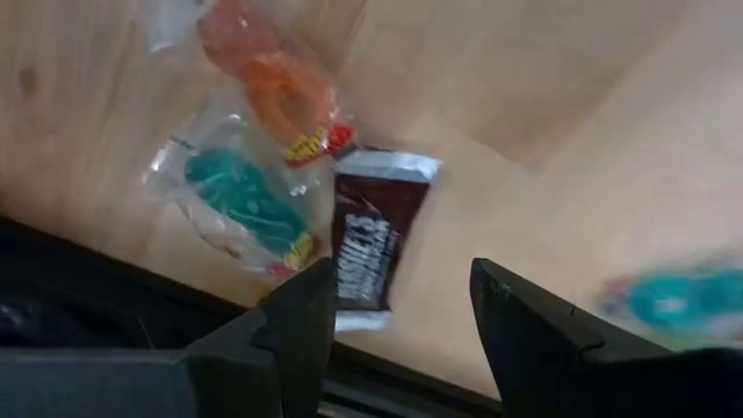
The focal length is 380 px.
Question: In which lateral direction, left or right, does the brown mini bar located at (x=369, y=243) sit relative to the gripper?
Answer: left

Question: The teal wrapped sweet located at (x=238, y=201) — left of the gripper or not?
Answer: yes

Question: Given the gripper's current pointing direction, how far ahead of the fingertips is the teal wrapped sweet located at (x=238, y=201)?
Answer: 15 mm

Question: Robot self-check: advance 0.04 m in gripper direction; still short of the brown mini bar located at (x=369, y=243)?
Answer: no

